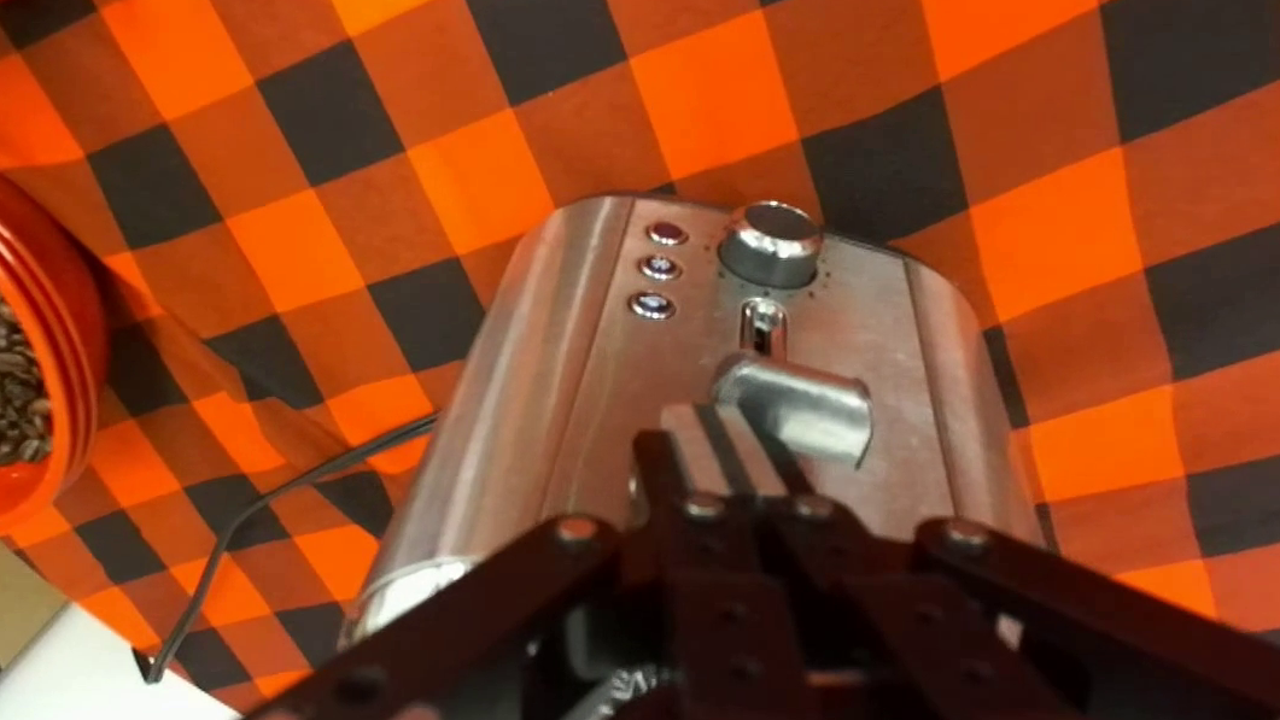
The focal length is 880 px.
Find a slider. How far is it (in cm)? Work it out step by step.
Location: (807, 407)
Endpoints: (711, 388), (871, 429)
Span in the image = sqrt((871 - 711)**2 + (429 - 388)**2) = 165 px
Real span ~ 3.3 cm
Depth = focal length * real span / span in the image = 880 * 3.3 / 165 = 17.6 cm
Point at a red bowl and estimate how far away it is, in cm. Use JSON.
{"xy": [54, 274], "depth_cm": 30.8}
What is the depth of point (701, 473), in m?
0.143
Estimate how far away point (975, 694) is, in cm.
8.5
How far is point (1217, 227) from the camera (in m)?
0.254
